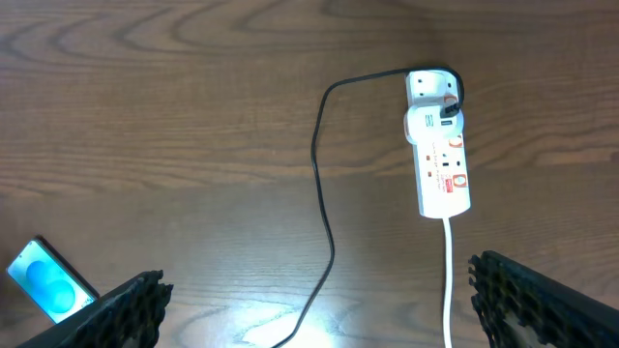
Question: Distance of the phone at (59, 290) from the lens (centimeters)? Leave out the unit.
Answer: 47.2

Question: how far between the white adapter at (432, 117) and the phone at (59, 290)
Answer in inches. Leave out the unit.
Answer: 23.4

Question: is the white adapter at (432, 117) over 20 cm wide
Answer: No

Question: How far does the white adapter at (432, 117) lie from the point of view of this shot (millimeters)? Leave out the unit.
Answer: 395

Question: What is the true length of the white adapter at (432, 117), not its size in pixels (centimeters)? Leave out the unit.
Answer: 20.4

